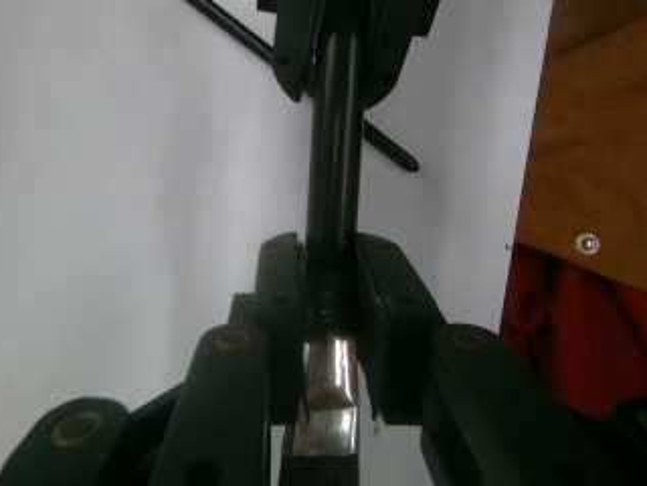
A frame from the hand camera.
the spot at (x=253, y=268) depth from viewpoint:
15.9cm
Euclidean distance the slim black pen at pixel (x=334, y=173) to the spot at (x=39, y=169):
11.6cm
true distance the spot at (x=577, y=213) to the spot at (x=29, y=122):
24.4cm
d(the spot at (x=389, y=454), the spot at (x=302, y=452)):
9.1cm
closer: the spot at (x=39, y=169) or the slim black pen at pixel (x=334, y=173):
The slim black pen at pixel (x=334, y=173)
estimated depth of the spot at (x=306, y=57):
8.4cm
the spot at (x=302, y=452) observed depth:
9.0cm
